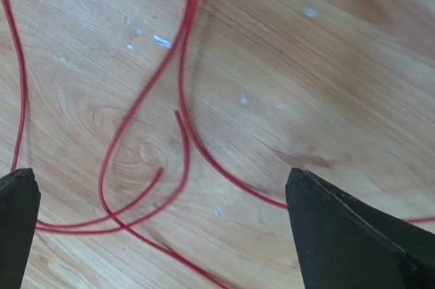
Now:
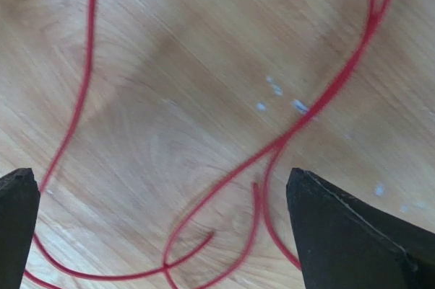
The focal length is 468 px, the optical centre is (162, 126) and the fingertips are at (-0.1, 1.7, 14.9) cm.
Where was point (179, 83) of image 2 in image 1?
[66, 41]
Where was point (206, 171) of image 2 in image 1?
[106, 111]
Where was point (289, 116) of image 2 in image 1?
[154, 51]
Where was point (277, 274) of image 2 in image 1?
[191, 195]
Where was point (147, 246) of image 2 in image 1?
[83, 189]
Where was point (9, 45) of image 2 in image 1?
out of view
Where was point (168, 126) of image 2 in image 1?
[67, 79]
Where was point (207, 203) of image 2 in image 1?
[117, 142]
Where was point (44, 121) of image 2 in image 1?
out of view
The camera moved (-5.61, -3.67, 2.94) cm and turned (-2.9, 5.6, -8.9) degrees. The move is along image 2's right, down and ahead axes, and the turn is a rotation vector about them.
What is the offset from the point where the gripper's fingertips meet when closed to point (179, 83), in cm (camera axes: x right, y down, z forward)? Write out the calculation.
Same point in image 1: (66, 41)
Lens distortion: small
Corrected for the turn = (66, 41) rotated by (2.9, -5.6, 8.9) degrees = (33, -4)
Disparity in x = 33 - 179 = -146 px
Pixels from centre = 33 - 162 = -129 px
Depth = (focal length · move right - pixels from centre · move ahead) / disparity = (468 · (-5.61) - (-129) · 2.94) / (-146) = (-2625.48 - (-379.26)) / (-146) = -2246.22 / (-146) = 15.4 cm
Right of the camera = (x - centre x) · depth / focal length = (179 - 162) · 15.4 / 468 = 0.6 cm
Down from the camera = (y - centre y) · depth / focal length = (83 - 126) · 15.4 / 468 = -1.4 cm
Offset = (right, down, depth) - fingertips = (0.6, -1.4, 15.4) - (-0.1, 1.7, 14.9) = (0.7, -3.1, 0.5) cm
Between the fingers? no
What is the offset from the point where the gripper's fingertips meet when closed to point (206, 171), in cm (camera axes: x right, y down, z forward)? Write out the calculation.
Same point in image 1: (106, 111)
Lens distortion: small
Corrected for the turn = (106, 111) rotated by (2.9, -5.6, 8.9) degrees = (64, 75)
Disparity in x = 64 - 206 = -142 px
Pixels from centre = 64 - 162 = -98 px
Depth = (focal length · move right - pixels from centre · move ahead) / disparity = (468 · (-5.61) - (-98) · 2.94) / (-142) = (-2625.48 - (-288.12)) / (-142) = -2337.36 / (-142) = 16.5 cm
Right of the camera = (x - centre x) · depth / focal length = (206 - 162) · 16.5 / 468 = 1.6 cm
Down from the camera = (y - centre y) · depth / focal length = (171 - 126) · 16.5 / 468 = 1.6 cm
Offset = (right, down, depth) - fingertips = (1.6, 1.6, 16.5) - (-0.1, 1.7, 14.9) = (1.7, -0.1, 1.6) cm
Between the fingers? maybe
